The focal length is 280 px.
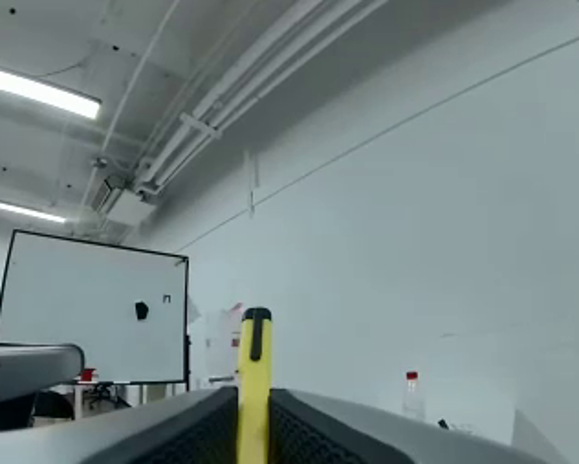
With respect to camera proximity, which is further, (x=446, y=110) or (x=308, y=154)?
(x=308, y=154)

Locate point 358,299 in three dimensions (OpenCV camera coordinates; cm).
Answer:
(34.9, 33.6, 135.8)

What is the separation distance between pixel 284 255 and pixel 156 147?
6.648 ft

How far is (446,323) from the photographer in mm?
1048

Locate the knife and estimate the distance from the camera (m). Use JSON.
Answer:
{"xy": [250, 428], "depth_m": 0.092}

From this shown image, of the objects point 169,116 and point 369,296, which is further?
point 169,116

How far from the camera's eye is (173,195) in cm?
342.3

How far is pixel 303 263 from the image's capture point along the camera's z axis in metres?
1.67

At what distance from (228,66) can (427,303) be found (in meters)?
2.40

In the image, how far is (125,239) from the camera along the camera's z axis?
4613 mm

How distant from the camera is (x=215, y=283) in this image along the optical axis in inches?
89.63

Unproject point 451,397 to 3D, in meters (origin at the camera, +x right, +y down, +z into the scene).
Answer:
(0.672, 0.642, 0.937)

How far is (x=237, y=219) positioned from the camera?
2.26 m

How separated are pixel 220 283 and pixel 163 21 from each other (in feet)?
6.38

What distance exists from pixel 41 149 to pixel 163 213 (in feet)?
6.01

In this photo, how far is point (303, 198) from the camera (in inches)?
70.47

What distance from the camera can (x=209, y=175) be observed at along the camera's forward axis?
2804 mm
